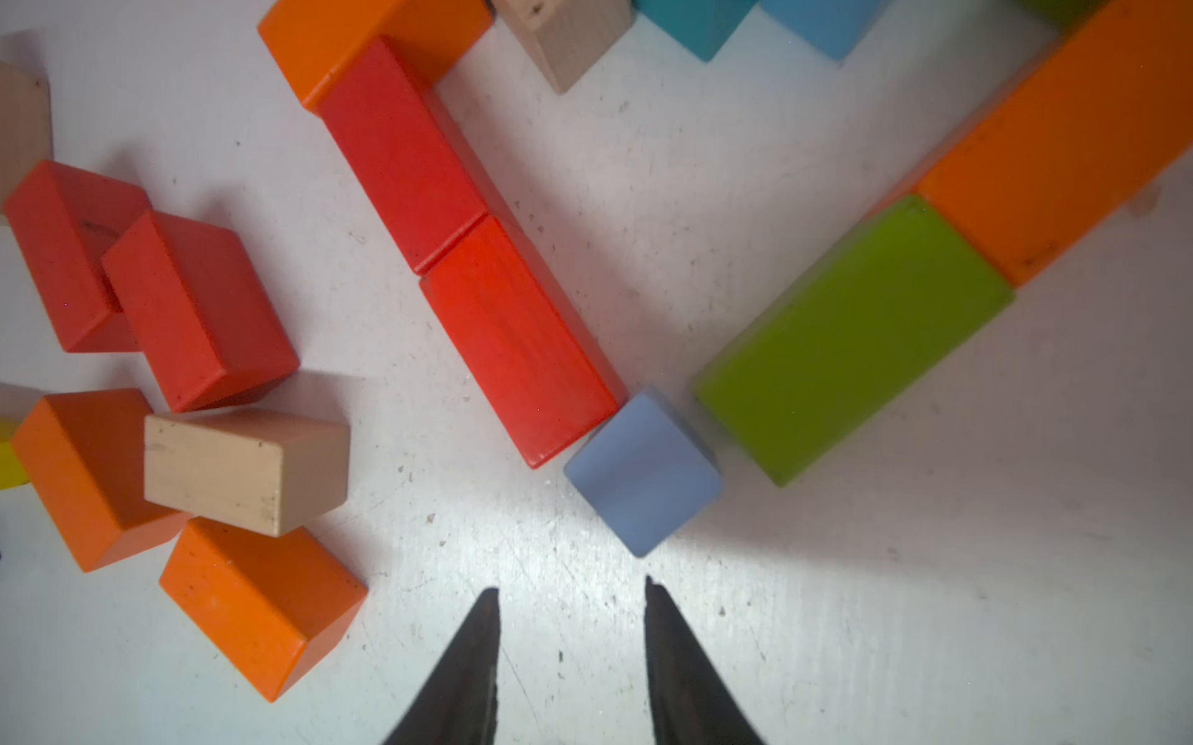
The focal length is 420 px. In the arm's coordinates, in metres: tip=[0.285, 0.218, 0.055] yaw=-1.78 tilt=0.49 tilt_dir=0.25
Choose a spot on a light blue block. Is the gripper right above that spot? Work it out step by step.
Light blue block: pixel (644, 472)
Spot straight below the gripper: (613, 529)
Offset right in the picture ≈ 0.013 m
Offset up in the picture ≈ 0.026 m
Picture right, in the arm's axes = (cos(yaw), sin(yaw)) = (cos(-1.78), sin(-1.78)) = (-0.208, -0.978)
Picture up, in the arm's axes = (-sin(yaw), cos(yaw)) = (0.978, -0.208)
Move = offset right × picture right + offset up × picture up = 0.013 × (-0.208, -0.978) + 0.026 × (0.978, -0.208) = (0.023, -0.018) m
New position = tip + move = (0.285, 0.218) + (0.023, -0.018) = (0.308, 0.200) m
Distance to move = √(0.023² + (-0.018)²) = 0.029 m
Lined up (within 0.02 m)? 0.029 ≥ 0.02, so no
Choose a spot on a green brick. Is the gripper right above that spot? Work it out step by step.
Green brick: pixel (896, 296)
Spot straight below the gripper: (613, 529)
Offset right in the picture ≈ 0.069 m
Offset up in the picture ≈ 0.067 m
Picture right, in the arm's axes = (cos(yaw), sin(yaw)) = (cos(-1.78), sin(-1.78)) = (-0.208, -0.978)
Picture up, in the arm's axes = (-sin(yaw), cos(yaw)) = (0.978, -0.208)
Move = offset right × picture right + offset up × picture up = 0.069 × (-0.208, -0.978) + 0.067 × (0.978, -0.208) = (0.051, -0.081) m
New position = tip + move = (0.285, 0.218) + (0.051, -0.081) = (0.336, 0.137) m
Distance to move = √(0.051² + (-0.081)²) = 0.096 m
Lined up (within 0.02 m)? 0.096 ≥ 0.02, so no
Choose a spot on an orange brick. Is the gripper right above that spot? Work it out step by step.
Orange brick: pixel (267, 593)
Spot straight below the gripper: (613, 529)
Offset right in the picture ≈ -0.112 m
Offset up in the picture ≈ -0.021 m
Picture right, in the arm's axes = (cos(yaw), sin(yaw)) = (cos(-1.78), sin(-1.78)) = (-0.208, -0.978)
Picture up, in the arm's axes = (-sin(yaw), cos(yaw)) = (0.978, -0.208)
Move = offset right × picture right + offset up × picture up = -0.112 × (-0.208, -0.978) + (-0.021) × (0.978, -0.208) = (0.003, 0.114) m
New position = tip + move = (0.285, 0.218) + (0.003, 0.114) = (0.288, 0.332) m
Distance to move = √(0.003² + 0.114²) = 0.114 m
Lined up (within 0.02 m)? 0.114 ≥ 0.02, so no
